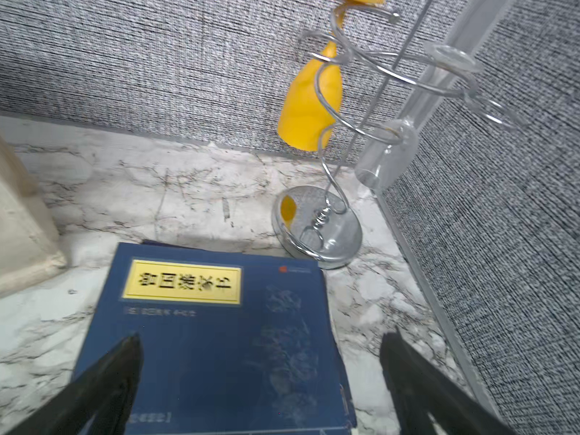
| gripper tip distance to the navy book at [244, 369] (cm) | 12 |
